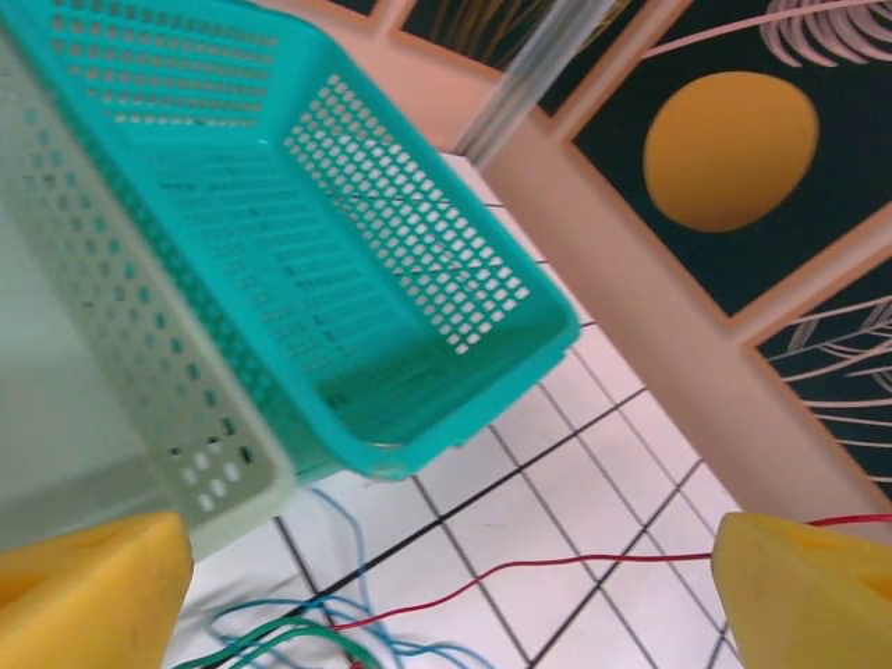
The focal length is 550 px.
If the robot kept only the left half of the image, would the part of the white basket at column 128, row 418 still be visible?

yes

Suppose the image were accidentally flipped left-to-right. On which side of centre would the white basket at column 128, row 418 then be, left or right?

right

